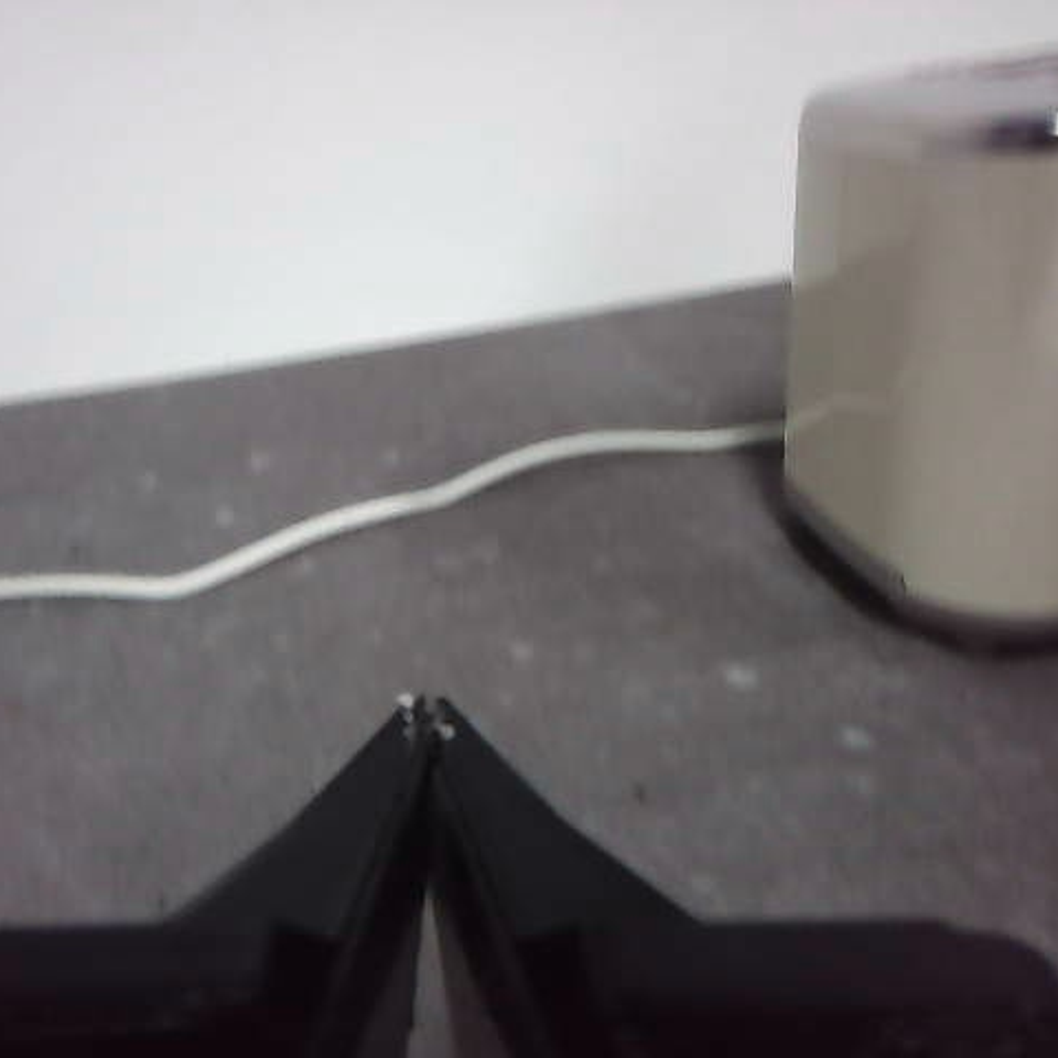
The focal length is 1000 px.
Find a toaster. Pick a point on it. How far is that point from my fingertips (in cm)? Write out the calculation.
Where the fingertips would meet: pixel (426, 732), depth: about 13.3 cm
Toaster: pixel (964, 331), depth: about 29.8 cm
Ahead = object depth - fingertip depth = 29.8 - 13.3 = 16.5 cm
Right of the fingertips: about 15.9 cm
Down from the fingertips: about -8.6 cm
Straight-line distance = sqrt(ahead^2 + right^2 + down^2) = sqrt(16.5^2 + 15.9^2 + (-8.6)^2) = 24.5 cm
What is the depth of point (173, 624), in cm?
42.7
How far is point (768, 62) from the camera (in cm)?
72.6
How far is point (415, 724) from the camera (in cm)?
12.2
